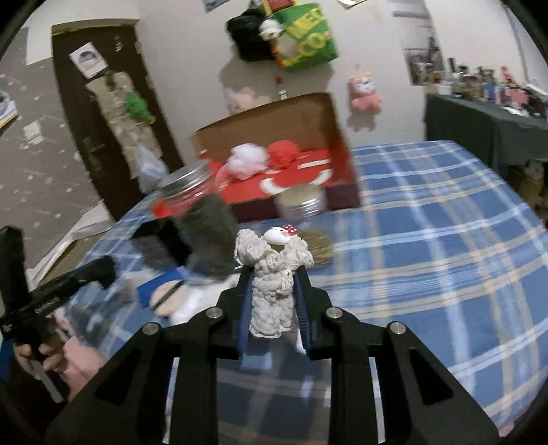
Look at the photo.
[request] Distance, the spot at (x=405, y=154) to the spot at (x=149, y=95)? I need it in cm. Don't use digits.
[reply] one hundred sixty-nine centimetres
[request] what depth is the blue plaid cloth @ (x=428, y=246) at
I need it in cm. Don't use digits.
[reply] seventeen centimetres
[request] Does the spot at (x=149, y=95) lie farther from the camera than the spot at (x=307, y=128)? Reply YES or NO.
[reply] YES
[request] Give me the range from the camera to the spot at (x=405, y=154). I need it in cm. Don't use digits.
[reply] thirty-five centimetres
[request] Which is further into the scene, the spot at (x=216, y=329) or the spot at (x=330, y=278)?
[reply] the spot at (x=330, y=278)
